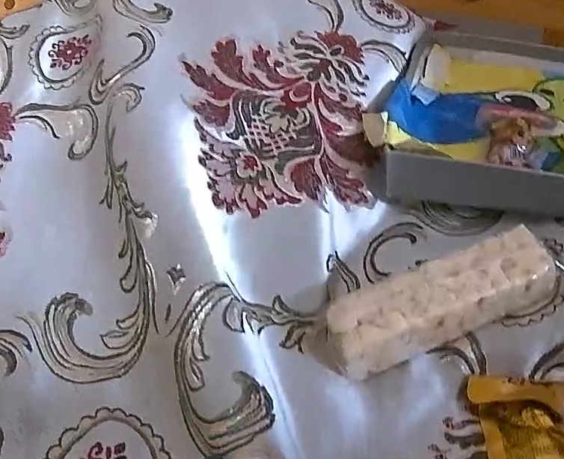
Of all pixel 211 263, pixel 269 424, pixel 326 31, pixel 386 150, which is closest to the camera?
pixel 269 424

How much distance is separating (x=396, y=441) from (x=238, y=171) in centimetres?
18.9

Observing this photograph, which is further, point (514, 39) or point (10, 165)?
point (514, 39)

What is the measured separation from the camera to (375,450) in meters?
0.23

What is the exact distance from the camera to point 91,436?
221mm

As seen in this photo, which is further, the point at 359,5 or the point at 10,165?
the point at 359,5

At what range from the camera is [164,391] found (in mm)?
242

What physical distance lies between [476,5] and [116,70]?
1.237ft

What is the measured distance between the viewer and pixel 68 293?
278mm

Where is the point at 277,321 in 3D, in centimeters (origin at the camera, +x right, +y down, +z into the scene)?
(-0.2, 4.7, 28.3)

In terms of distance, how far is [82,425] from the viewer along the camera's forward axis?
0.23m

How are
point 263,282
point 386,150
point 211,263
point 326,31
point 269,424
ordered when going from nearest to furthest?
point 269,424, point 211,263, point 263,282, point 386,150, point 326,31

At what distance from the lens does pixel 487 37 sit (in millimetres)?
506

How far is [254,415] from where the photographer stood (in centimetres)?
20.5

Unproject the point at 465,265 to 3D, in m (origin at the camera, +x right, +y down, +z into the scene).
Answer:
(0.094, 0.018, 0.275)

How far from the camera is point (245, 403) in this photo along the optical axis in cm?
20.9

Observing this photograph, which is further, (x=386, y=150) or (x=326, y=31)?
(x=326, y=31)

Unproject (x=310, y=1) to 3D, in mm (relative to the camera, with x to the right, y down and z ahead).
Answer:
(15, -193, 445)

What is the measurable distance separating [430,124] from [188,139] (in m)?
0.20

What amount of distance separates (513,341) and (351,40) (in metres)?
0.28

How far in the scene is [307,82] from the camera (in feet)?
1.30

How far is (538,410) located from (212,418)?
0.15 m

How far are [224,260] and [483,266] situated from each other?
0.13 metres
